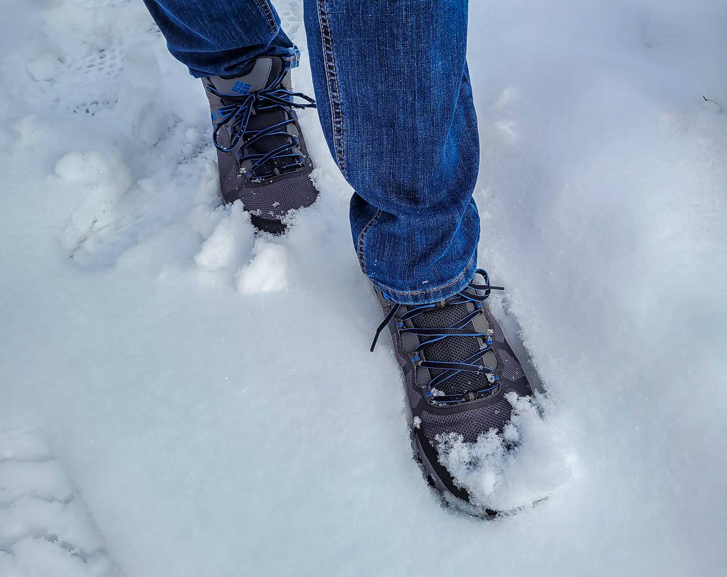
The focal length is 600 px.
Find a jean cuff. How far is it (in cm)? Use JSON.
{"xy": [433, 291], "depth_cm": 57.2}
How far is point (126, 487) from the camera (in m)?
0.564
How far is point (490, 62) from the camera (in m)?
0.810
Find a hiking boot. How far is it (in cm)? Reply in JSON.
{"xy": [453, 373], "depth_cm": 58.8}
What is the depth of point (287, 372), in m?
0.621
